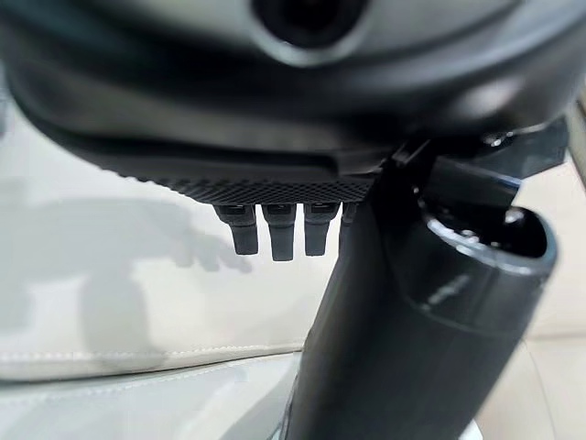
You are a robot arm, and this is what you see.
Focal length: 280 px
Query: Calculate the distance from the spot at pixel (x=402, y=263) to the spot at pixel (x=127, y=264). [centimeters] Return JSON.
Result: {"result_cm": 18.5}
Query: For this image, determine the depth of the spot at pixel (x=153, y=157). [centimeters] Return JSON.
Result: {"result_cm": 6.5}
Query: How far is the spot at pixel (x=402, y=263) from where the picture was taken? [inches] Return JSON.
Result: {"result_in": 2.4}
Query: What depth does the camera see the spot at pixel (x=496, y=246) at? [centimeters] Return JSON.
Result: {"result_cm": 6.3}
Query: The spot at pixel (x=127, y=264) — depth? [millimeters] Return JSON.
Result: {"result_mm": 183}
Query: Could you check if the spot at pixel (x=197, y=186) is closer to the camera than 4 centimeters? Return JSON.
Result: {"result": false}
